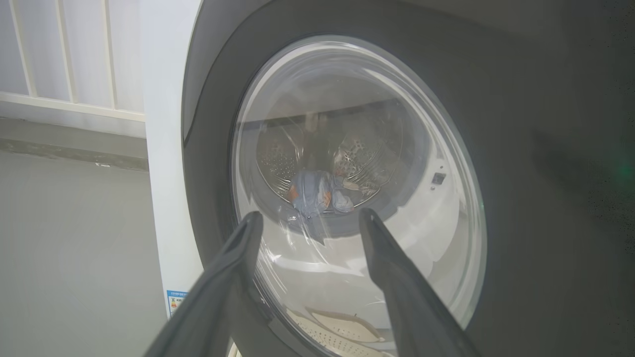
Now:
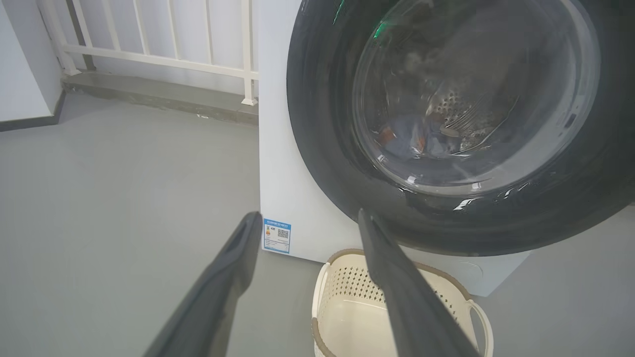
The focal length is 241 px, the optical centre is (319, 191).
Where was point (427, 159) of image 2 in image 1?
[333, 214]
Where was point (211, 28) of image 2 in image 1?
[115, 73]
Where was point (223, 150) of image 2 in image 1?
[127, 204]
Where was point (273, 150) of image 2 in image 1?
[171, 217]
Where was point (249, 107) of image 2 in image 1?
hidden
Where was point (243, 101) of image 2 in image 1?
hidden
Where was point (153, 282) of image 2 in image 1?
out of view
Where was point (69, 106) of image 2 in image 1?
out of view
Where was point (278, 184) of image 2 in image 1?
[180, 251]
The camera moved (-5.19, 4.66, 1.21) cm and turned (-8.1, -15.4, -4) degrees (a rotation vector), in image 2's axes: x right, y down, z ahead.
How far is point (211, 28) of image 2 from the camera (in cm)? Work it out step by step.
Match in image 1: (115, 73)
Lens distortion: too large to triangulate
Depth by eye ≈ 106.8 cm
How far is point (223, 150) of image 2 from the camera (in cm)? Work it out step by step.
Match in image 1: (127, 204)
Lens distortion: small
With the camera's turn undone = (127, 204) rotated by (8.1, 15.4, 4) degrees = (216, 161)
Parallax in y = 161 − 150 = 11 px
Pixels from centre = 161 − 191 = -30 px
Depth = (focal length × move down − pixels from centre × move ahead) / parallax = (241 × 4.66 − (-30) × 1.21) / 11 = (1123.06 − (-36.3)) / 11 = 1159.36 / 11 = 105.4 cm
